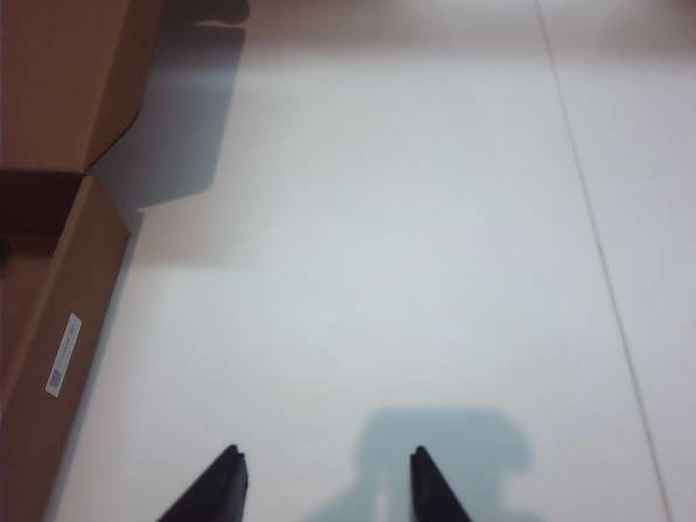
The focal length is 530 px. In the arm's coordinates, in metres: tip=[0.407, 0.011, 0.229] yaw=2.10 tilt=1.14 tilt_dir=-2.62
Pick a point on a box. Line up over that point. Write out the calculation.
Box: at (76, 40)
Going straight down, the gripper lands: below the image
Gap right in the image ≈ -0.190 m
Gap up in the image ≈ 0.283 m
Image right, in the arm's axes = (cos(yaw), sin(yaw)) = (cos(2.10), sin(2.10)) = (-0.505, 0.863)
Image up, in the arm's axes = (-sin(yaw), cos(yaw)) = (-0.863, -0.505)
Move = gap right * image right + gap up * image up = -0.190 * (-0.505, 0.863) + 0.283 * (-0.863, -0.505) = (-0.148, -0.307) m
Target = tip + move = (0.407, 0.011) + (-0.148, -0.307) = (0.259, -0.296) m
Distance to move = sqrt((-0.148)^2 + (-0.307)^2) = 0.341 m
Lined up before the move (within 0.02 m)? 0.341 >= 0.02, so no
